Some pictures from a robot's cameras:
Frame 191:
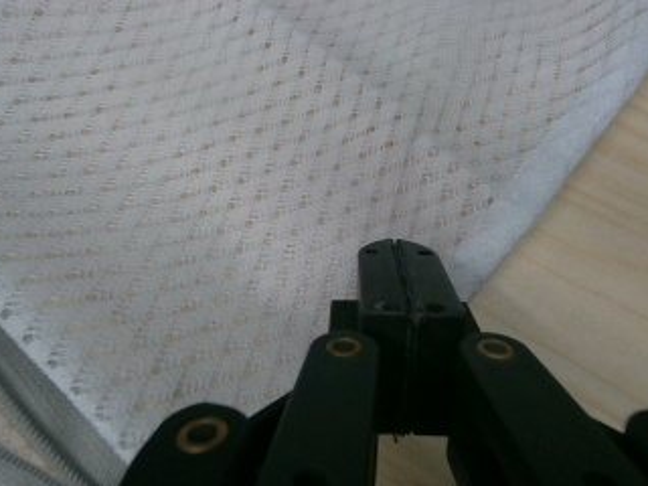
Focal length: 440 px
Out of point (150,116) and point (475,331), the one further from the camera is point (150,116).
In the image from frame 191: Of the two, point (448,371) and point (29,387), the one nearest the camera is point (448,371).
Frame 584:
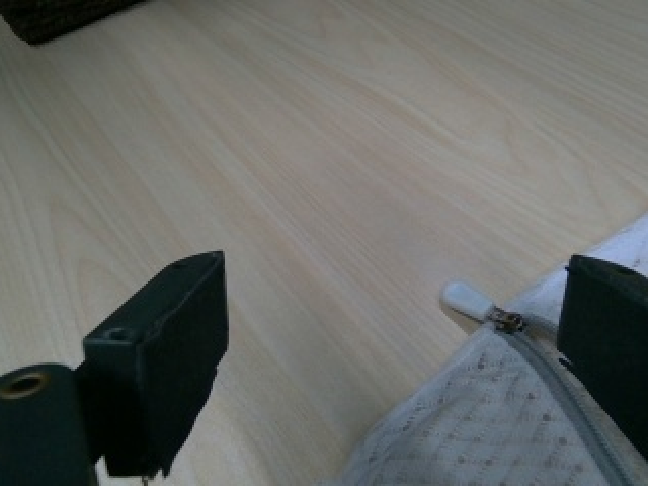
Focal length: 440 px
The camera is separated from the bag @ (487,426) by 12.3 cm.
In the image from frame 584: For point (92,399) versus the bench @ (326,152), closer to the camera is point (92,399).
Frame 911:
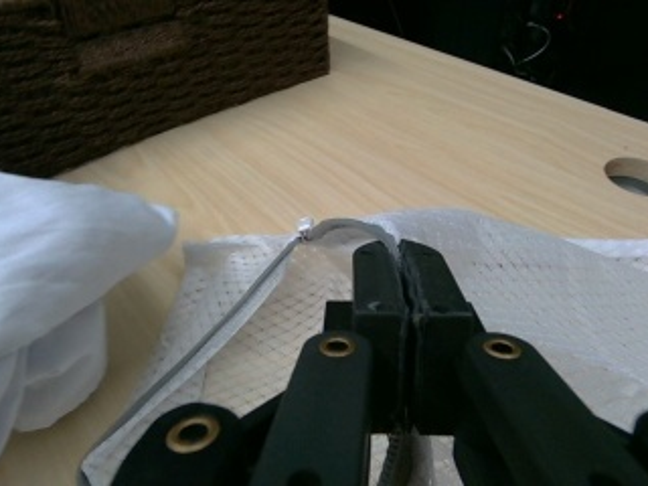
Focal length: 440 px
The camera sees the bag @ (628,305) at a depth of 22.6 cm.
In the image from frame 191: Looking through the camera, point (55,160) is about 16.9 cm away.
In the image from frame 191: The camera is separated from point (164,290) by 13.5 cm.
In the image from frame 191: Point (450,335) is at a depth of 7.6 cm.
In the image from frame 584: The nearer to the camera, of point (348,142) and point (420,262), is point (420,262).
